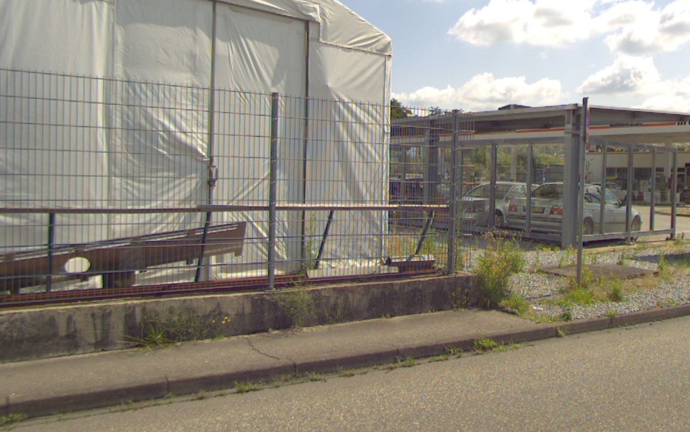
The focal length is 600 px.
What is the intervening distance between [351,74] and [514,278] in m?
3.31

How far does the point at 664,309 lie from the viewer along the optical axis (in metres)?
7.33

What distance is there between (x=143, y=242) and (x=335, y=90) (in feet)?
9.95

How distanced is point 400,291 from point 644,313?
311 cm

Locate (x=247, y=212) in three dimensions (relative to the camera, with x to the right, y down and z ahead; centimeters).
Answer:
(-112, -4, 701)

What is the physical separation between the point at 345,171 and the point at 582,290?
343cm

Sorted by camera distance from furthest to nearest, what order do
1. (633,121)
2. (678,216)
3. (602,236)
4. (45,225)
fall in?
(678,216) > (602,236) > (633,121) > (45,225)

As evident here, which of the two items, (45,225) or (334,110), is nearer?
(45,225)

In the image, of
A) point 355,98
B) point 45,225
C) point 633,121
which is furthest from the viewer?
point 633,121

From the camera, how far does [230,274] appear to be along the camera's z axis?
6656 mm

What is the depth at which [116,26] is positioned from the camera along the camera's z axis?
6002 millimetres

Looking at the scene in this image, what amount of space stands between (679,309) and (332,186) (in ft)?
15.6

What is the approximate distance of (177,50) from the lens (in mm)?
6362

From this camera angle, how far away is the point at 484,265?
7295 millimetres

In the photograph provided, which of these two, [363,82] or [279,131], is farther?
[363,82]

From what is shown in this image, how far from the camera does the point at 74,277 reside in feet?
19.4

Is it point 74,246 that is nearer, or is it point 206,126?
point 74,246

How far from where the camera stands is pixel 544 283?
799cm

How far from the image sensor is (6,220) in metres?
5.54

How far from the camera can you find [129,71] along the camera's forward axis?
611cm

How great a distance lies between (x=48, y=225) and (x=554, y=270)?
6537mm

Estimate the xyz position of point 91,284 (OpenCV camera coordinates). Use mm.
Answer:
(-2362, 611, 5796)

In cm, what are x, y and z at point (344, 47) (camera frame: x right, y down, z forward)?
(-1, -206, 757)
